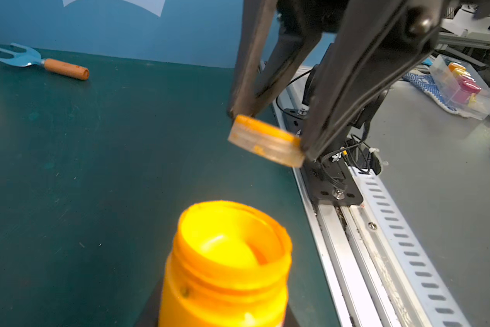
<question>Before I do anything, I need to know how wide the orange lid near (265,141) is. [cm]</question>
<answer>1.3 centimetres.</answer>
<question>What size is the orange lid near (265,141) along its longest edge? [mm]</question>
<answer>32 millimetres.</answer>
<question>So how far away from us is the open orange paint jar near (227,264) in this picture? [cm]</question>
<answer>6.2 centimetres.</answer>
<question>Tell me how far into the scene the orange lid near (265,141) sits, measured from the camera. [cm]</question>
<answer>10.8 centimetres.</answer>
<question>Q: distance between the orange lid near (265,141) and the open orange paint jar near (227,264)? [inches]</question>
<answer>2.2 inches.</answer>
